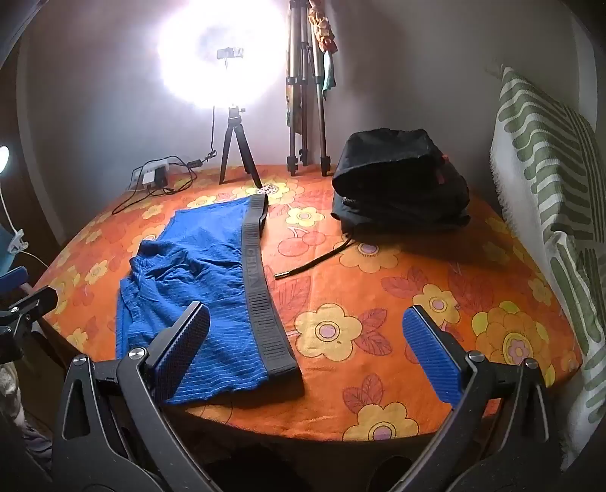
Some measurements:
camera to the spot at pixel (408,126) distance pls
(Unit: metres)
0.547

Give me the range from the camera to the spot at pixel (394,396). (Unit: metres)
0.175

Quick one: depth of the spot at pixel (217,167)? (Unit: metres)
0.700

